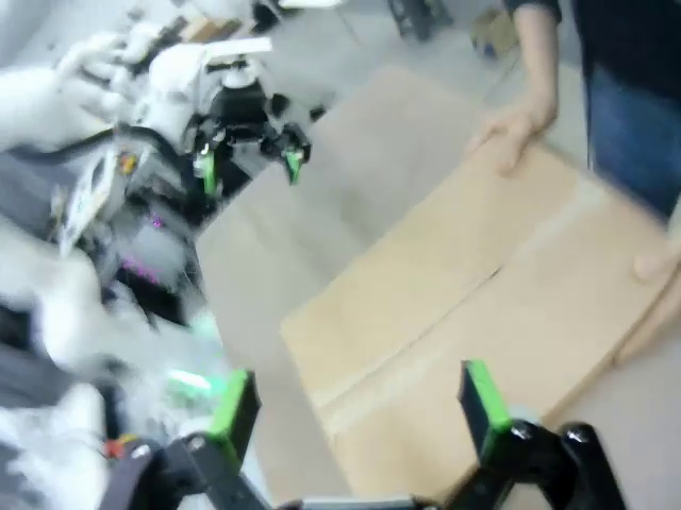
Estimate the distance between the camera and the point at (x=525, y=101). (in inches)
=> Roughly 15.2 inches
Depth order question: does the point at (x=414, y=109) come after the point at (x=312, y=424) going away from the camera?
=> Yes
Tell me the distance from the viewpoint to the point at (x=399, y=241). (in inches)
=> Roughly 15.8 inches
